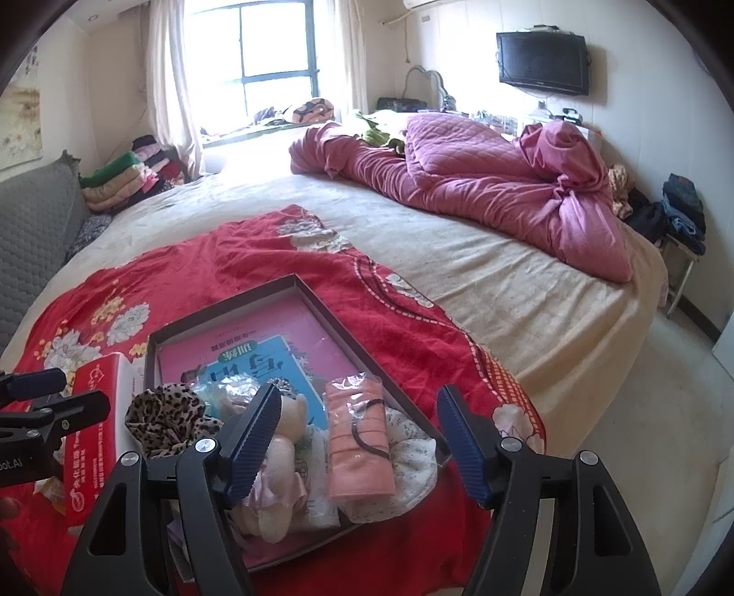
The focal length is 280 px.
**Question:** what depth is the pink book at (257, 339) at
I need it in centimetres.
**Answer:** 32.7

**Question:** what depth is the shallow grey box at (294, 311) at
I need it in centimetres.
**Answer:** 36.0

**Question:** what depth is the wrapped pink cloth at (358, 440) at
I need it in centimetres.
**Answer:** 16.9

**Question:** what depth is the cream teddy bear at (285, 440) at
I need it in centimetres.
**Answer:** 16.4

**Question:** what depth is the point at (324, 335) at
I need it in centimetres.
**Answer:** 32.6

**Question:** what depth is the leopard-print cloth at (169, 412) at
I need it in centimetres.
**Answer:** 17.7

